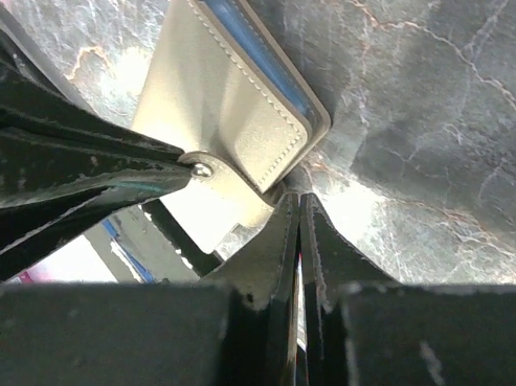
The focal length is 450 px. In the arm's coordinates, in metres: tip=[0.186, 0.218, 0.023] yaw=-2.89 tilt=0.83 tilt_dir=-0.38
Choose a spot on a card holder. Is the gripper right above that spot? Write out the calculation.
Card holder: at (227, 106)
Going straight down, the gripper lands at: (333, 182)
Error right in the picture ≈ -0.030 m
Error up in the picture ≈ 0.027 m
Picture right, in the arm's axes = (cos(yaw), sin(yaw)) = (cos(-2.89), sin(-2.89)) = (-0.969, -0.249)
Picture up, in the arm's axes = (-sin(yaw), cos(yaw)) = (0.249, -0.969)
Move = error right × picture right + error up × picture up = -0.030 × (-0.969, -0.249) + 0.027 × (0.249, -0.969) = (0.036, -0.019) m
Target = tip + move = (0.186, 0.218) + (0.036, -0.019) = (0.222, 0.199) m
Length of the move = √(0.036² + (-0.019)²) = 0.041 m
Lined up (within 0.02 m)? 0.041 ≥ 0.02, so no
